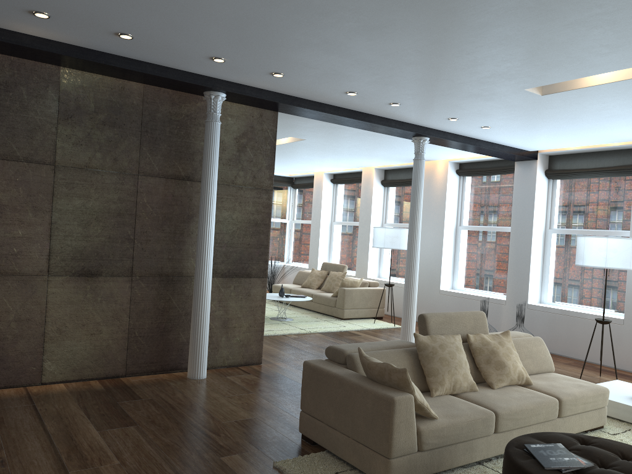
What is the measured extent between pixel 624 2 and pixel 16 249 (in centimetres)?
495

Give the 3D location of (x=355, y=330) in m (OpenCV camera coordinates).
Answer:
(0.65, 1.53, 8.93)

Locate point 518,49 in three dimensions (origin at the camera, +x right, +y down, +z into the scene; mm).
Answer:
(1495, -1385, 4035)

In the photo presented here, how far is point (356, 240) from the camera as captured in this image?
12466mm

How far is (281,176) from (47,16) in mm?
10548

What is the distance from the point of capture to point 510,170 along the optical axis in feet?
29.8

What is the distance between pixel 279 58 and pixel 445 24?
152cm

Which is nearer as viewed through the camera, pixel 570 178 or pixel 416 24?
pixel 416 24

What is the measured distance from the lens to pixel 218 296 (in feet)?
19.5

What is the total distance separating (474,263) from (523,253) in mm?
1279

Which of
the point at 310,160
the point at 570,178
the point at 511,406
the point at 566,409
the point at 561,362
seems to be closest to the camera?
the point at 511,406

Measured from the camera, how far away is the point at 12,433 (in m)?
3.85

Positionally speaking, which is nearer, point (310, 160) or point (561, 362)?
point (561, 362)

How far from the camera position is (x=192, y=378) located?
551cm

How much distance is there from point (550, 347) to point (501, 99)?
4296mm

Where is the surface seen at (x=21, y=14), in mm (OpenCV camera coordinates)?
(-2148, -1622, 3989)

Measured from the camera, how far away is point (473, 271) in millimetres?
9729

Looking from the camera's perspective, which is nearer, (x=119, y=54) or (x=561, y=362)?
(x=119, y=54)

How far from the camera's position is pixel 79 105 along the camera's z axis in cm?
506

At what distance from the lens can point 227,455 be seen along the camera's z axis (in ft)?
12.2

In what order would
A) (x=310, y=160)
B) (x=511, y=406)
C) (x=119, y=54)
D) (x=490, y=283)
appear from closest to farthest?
(x=511, y=406), (x=119, y=54), (x=490, y=283), (x=310, y=160)

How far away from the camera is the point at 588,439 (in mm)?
3465

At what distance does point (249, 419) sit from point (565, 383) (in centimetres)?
272
